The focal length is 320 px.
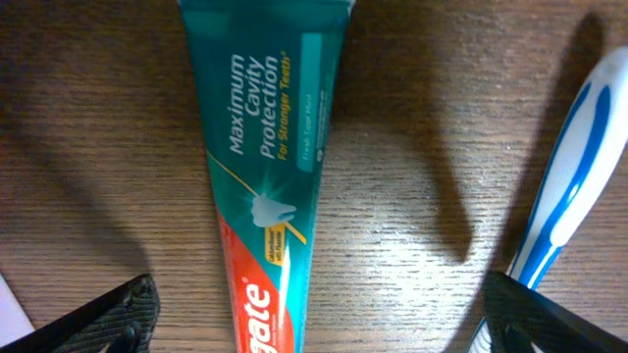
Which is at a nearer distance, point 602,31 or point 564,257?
point 602,31

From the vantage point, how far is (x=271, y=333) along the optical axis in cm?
8.8

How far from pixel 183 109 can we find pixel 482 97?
0.075 metres

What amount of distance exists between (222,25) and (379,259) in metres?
0.080

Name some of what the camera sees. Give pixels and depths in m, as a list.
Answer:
- teal-and-red toothpaste tube [265,167]: 0.069 m
- blue-and-white plastic toothbrush [574,176]: 0.079 m

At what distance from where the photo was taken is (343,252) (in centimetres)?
10.1

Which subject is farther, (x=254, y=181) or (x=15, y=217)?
(x=15, y=217)

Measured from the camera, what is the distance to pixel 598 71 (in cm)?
7.2

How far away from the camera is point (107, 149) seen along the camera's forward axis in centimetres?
8.3

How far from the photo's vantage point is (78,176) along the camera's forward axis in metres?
0.086

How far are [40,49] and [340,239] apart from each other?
0.294 ft

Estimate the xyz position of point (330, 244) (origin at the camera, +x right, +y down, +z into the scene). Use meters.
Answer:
(0.006, 0.022, 0.099)

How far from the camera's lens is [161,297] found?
0.108 meters

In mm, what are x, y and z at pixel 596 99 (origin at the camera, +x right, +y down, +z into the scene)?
(65, -17, 72)

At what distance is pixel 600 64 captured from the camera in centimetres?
7.2

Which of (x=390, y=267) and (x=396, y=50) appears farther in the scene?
(x=390, y=267)

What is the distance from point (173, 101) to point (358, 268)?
74 millimetres

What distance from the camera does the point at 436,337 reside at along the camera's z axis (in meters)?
0.122
